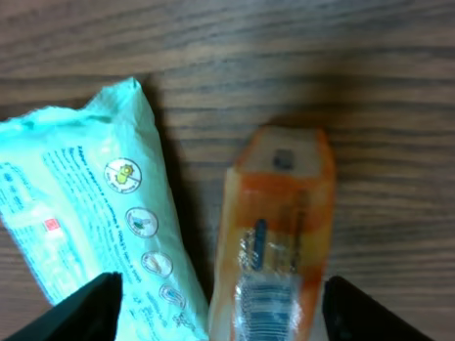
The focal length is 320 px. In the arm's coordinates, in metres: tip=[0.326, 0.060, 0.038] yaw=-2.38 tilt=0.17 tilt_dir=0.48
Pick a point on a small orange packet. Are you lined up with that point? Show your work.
Small orange packet: at (273, 244)
Where the gripper would land: (223, 290)
Gap right in the image ≈ 0.014 m
Gap up in the image ≈ 0.023 m
Image right, in the arm's axes = (cos(yaw), sin(yaw)) = (cos(-2.38), sin(-2.38)) = (-0.724, -0.690)
Image up, in the arm's axes = (-sin(yaw), cos(yaw)) = (0.690, -0.724)
Move = gap right × image right + gap up × image up = 0.014 × (-0.724, -0.690) + 0.023 × (0.690, -0.724) = (0.006, -0.026) m
New position = tip + move = (0.326, 0.060) + (0.006, -0.026) = (0.332, 0.034) m
Distance to move = √(0.006² + (-0.026)²) = 0.027 m
Lined up (within 0.02 m)? 0.027 ≥ 0.02, so no
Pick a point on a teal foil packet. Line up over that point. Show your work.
Teal foil packet: at (67, 162)
Where the gripper would land: (223, 290)
Gap right in the image ≈ -0.059 m
Gap up in the image ≈ 0.030 m
Image right, in the arm's axes = (cos(yaw), sin(yaw)) = (cos(-2.38), sin(-2.38)) = (-0.724, -0.690)
Image up, in the arm's axes = (-sin(yaw), cos(yaw)) = (0.690, -0.724)
Move = gap right × image right + gap up × image up = -0.059 × (-0.724, -0.690) + 0.030 × (0.690, -0.724) = (0.063, 0.019) m
New position = tip + move = (0.326, 0.060) + (0.063, 0.019) = (0.389, 0.079) m
Distance to move = √(0.063² + 0.019²) = 0.066 m
Already lined up (within 0.02 m)? 0.066 ≥ 0.02, so no
